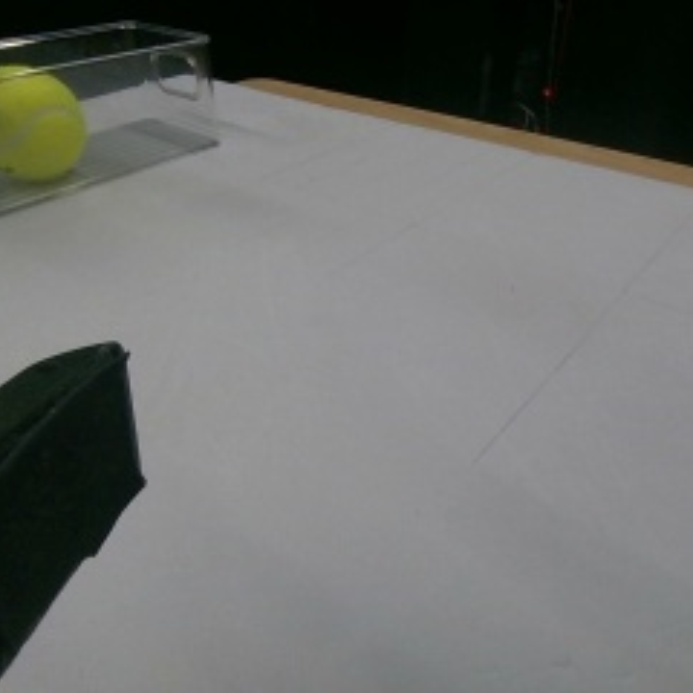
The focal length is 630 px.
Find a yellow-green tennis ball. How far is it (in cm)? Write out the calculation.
Location: (27, 128)
Edge pixels: (2, 167), (47, 77)
Apparent size = √((47 - 2)² + (167 - 77)²) = 101 px
Actual size ≈ 5.7 cm
Distance from the camera = focal length · actual size / apparent size = 630 · 5.7 / 101 = 35.6 cm
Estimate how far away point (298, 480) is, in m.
0.199
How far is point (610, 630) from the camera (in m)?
0.159
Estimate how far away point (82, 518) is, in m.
0.075
